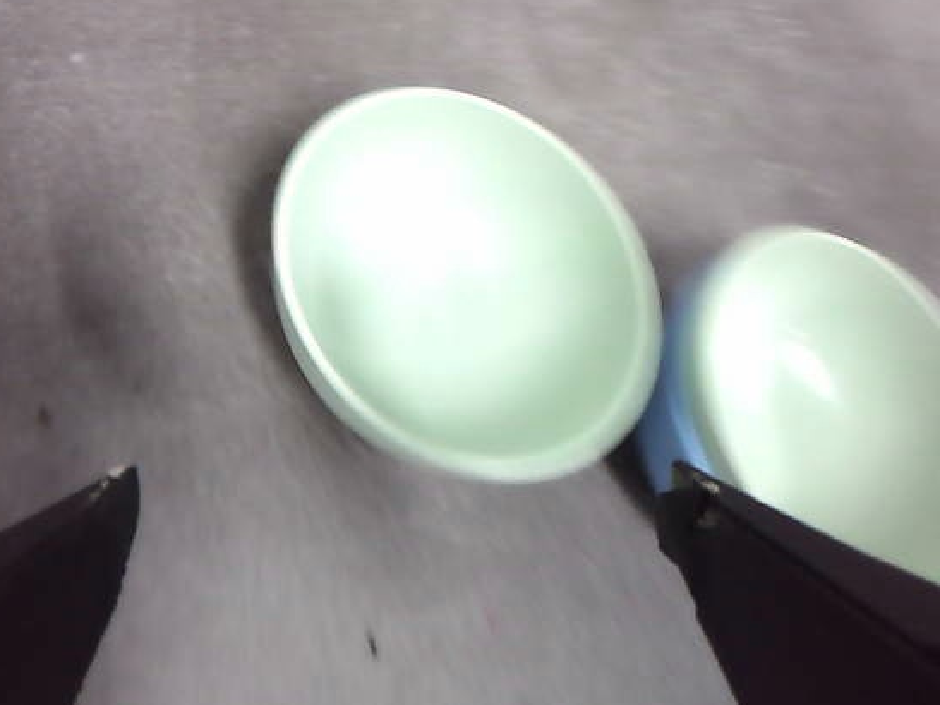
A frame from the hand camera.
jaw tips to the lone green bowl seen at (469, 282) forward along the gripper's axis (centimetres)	18.2
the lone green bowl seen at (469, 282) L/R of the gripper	right
